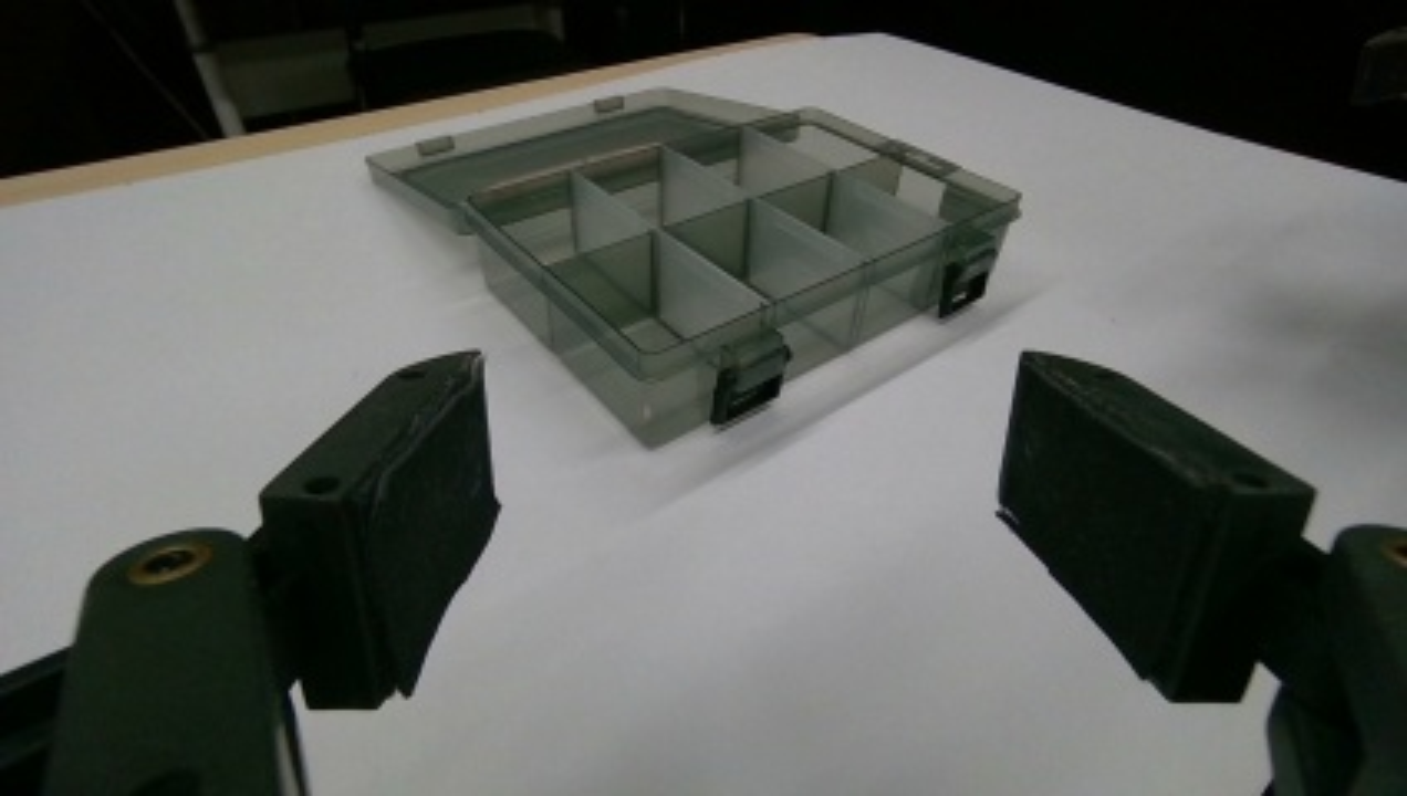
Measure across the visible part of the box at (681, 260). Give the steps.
True size ~ 21.7 cm
Edges: (506, 301), (1004, 186)
Size in the image = sqrt((1004 - 506)**2 + (301 - 186)**2) = 511 px
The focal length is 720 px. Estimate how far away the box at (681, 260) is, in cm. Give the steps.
Depth = focal length * true size / size in the image = 720 * 21.7 / 511 = 30.6 cm
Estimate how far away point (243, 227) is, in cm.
34.6
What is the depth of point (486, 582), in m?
0.199
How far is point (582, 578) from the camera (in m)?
0.201
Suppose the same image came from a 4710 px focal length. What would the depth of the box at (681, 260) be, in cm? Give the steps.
Depth = focal length * true size / size in the image = 4710 * 21.7 / 511 = 200.0 cm
